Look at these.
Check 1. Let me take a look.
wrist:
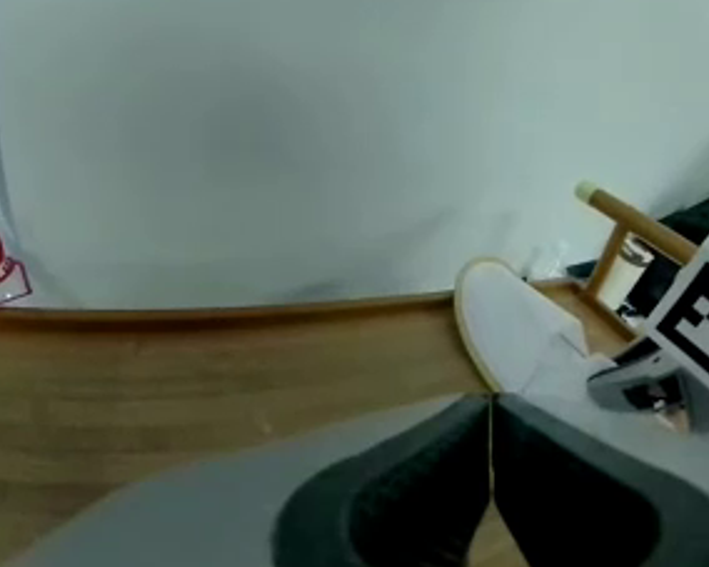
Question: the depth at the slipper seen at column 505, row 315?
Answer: 0.355 meters

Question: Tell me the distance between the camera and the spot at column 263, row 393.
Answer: 0.296 meters

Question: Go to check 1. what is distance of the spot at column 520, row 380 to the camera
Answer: 0.312 meters

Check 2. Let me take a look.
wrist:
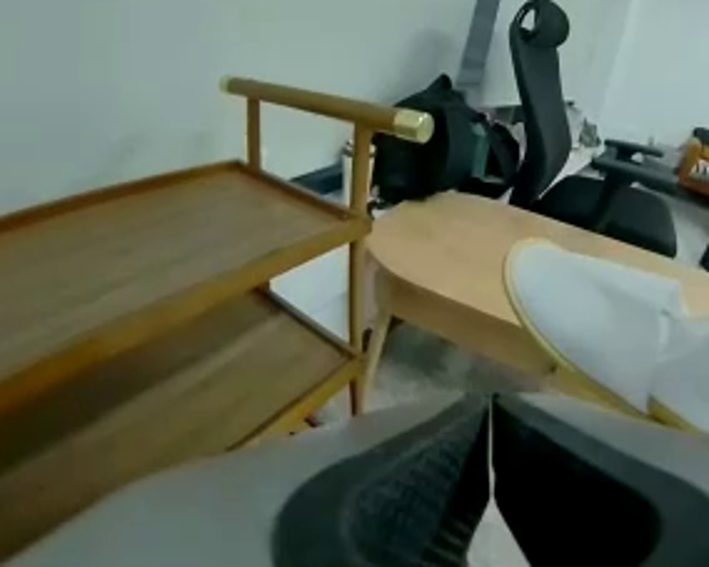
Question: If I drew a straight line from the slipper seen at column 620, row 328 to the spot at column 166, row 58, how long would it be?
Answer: 0.762 meters

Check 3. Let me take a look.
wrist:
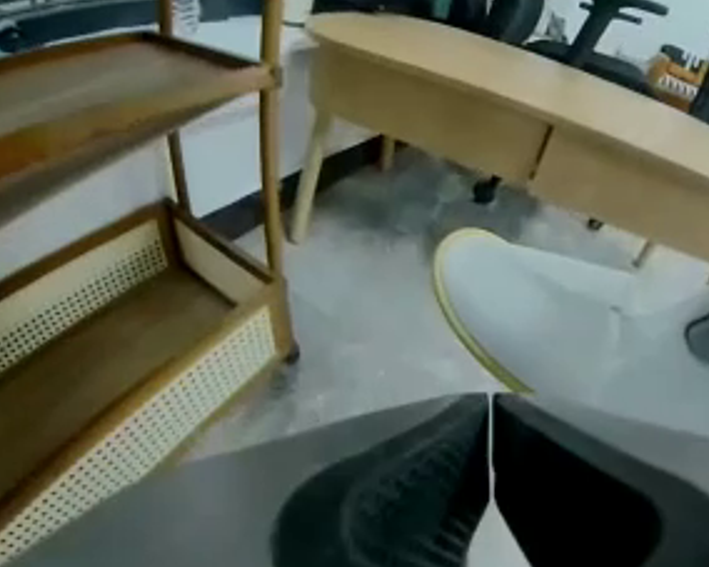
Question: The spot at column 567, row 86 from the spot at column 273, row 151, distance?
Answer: 0.519 meters

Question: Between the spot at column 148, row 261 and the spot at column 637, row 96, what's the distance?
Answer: 1.058 meters

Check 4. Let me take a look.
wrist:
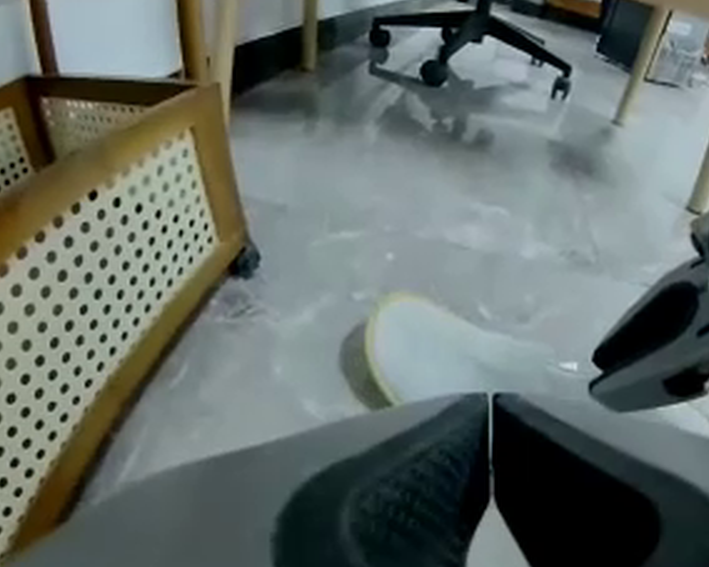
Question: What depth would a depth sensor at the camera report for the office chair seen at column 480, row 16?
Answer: 0.855 meters

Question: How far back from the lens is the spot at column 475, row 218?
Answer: 0.463 meters

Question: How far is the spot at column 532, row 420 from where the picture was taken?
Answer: 0.086 meters

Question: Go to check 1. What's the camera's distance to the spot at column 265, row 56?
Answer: 0.342 meters

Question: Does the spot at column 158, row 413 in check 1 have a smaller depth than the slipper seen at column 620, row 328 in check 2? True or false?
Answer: false

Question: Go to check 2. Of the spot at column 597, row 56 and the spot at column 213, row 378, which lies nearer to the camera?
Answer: the spot at column 213, row 378

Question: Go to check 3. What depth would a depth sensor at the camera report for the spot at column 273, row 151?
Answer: 0.414 meters

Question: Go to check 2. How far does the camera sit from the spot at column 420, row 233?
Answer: 0.852 meters

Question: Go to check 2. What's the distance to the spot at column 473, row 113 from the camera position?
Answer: 0.923 meters

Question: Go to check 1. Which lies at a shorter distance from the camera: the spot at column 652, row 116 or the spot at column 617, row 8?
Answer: the spot at column 617, row 8

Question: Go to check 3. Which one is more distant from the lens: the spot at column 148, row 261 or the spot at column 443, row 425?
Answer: the spot at column 148, row 261

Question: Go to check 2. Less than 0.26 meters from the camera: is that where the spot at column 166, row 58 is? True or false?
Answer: false

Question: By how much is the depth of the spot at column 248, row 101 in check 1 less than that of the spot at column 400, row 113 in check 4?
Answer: 0.317 meters

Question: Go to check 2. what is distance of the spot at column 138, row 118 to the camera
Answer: 0.614 meters

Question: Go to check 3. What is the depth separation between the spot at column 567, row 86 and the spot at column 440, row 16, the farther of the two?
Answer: 0.387 meters

